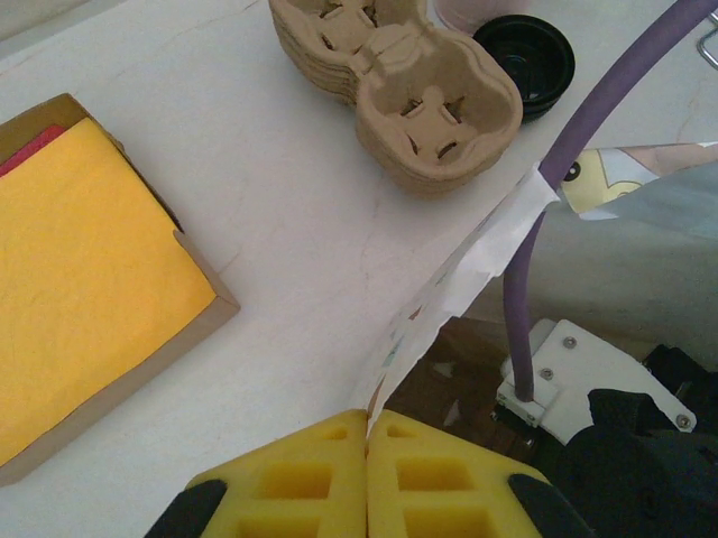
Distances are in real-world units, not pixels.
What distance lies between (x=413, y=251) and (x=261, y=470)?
1.019 feet

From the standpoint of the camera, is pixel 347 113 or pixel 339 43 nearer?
pixel 339 43

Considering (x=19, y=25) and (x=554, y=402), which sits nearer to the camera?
(x=554, y=402)

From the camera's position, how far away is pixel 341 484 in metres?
0.06

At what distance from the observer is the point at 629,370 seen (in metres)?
0.20

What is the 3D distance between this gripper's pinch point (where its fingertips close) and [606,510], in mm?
69

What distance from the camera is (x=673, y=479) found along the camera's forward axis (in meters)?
0.10

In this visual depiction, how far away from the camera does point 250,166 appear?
38.4 centimetres

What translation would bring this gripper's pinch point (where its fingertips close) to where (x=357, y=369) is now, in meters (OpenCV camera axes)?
(-0.003, 0.044, 0.252)

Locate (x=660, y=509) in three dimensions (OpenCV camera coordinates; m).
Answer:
(0.066, 0.053, 0.096)

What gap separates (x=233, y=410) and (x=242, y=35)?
340 millimetres

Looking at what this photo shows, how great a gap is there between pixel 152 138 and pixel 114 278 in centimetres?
13.3

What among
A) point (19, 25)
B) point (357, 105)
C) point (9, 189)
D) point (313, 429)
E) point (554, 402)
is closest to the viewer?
point (313, 429)

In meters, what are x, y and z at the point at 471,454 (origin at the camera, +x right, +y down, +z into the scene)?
(0.018, 0.030, 0.070)

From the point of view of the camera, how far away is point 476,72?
32.0 cm

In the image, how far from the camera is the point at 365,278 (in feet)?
1.19

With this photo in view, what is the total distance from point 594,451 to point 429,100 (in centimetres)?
30.0

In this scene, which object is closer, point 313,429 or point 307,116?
point 313,429

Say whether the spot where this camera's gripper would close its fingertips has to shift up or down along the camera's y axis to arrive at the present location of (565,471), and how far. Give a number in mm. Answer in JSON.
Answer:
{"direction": "down", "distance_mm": 26}

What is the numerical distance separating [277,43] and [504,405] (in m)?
0.38

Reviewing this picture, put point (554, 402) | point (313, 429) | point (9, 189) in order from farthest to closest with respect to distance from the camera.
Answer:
point (9, 189)
point (554, 402)
point (313, 429)

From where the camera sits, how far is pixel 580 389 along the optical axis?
0.20 meters

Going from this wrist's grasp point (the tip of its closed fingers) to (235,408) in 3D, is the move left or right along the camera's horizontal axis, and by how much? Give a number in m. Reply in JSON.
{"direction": "left", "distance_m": 0.097}

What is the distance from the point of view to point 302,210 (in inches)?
14.77

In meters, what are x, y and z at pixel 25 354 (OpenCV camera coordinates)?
(-0.248, 0.064, 0.324)

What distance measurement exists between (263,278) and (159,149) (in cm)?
15.1

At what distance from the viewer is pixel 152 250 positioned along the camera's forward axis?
34.1cm
